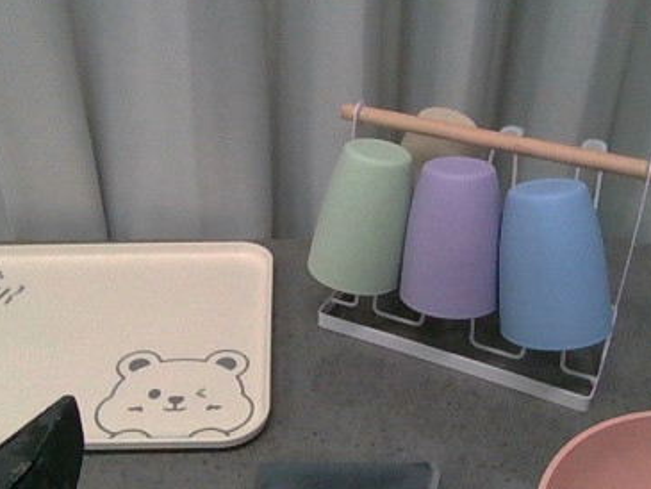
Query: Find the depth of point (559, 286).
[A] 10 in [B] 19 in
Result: [B]
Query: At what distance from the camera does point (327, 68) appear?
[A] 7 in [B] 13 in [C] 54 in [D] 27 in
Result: [D]
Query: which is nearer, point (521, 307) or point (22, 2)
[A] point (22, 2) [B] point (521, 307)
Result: [B]
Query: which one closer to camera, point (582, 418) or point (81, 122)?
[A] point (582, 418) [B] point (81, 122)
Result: [A]
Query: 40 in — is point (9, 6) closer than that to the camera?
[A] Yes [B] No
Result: [A]
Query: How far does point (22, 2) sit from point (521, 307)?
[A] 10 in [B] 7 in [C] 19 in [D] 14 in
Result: [C]
